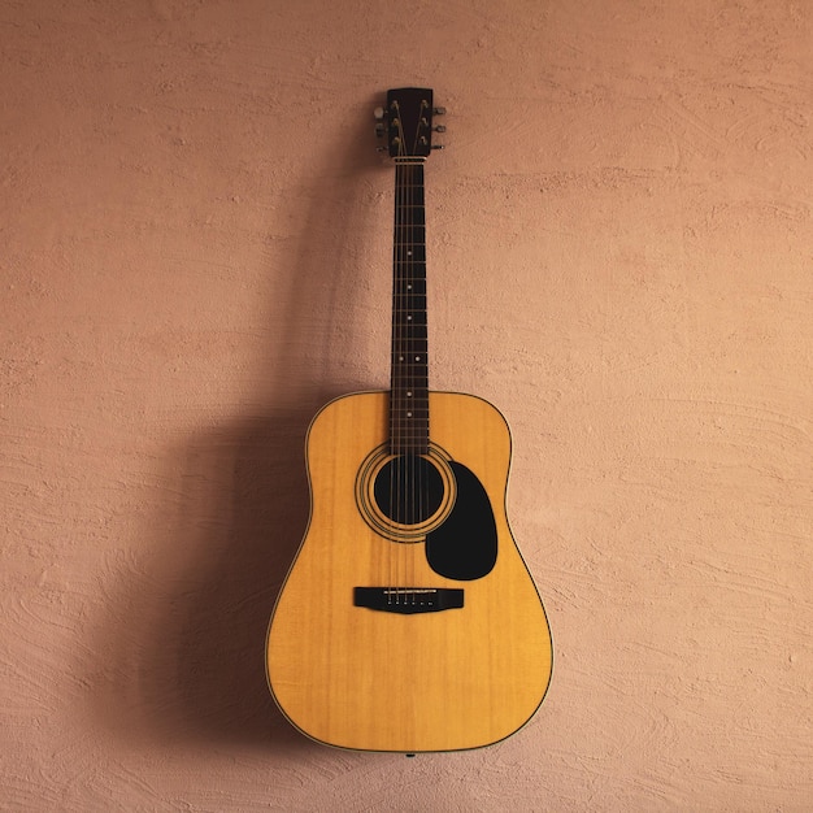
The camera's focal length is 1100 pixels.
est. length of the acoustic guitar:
3 ft
